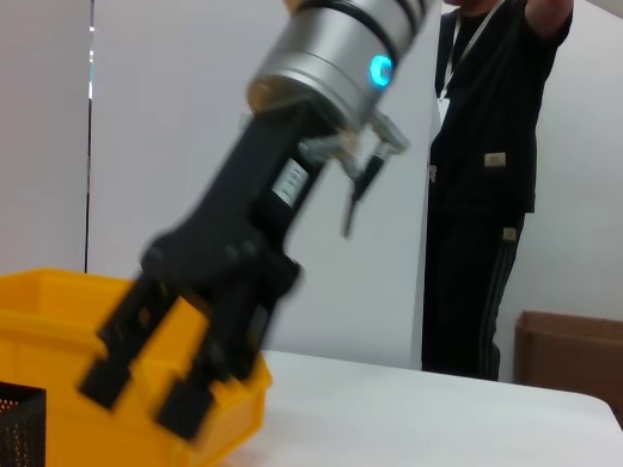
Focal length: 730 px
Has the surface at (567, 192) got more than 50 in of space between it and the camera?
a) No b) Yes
b
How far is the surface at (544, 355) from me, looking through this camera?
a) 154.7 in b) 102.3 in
b
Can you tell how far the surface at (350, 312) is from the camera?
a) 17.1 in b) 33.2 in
b
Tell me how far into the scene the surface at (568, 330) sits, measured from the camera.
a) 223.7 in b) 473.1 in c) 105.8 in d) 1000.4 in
c
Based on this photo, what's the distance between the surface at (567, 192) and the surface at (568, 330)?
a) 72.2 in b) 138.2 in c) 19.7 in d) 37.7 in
c
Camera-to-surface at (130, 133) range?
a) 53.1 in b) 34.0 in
b
